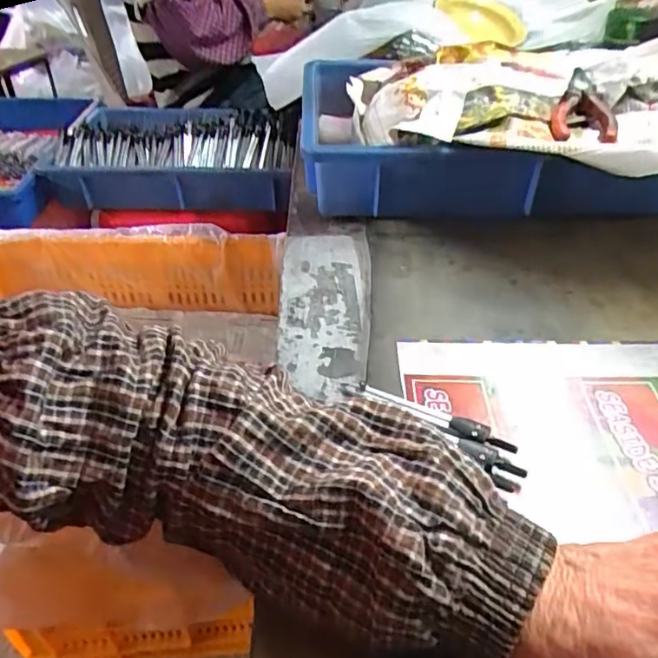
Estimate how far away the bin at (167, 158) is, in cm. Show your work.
Edge pixels: (43, 158), (293, 165)
Real span: about 41.5 cm
Span in pixels = sqrt((293 - 43)^2 + (165 - 158)^2) = 250 px
Focal length: about 570 px
Depth = focal length * real span / span in pixels = 570 * 41.5 / 250 = 94.6 cm
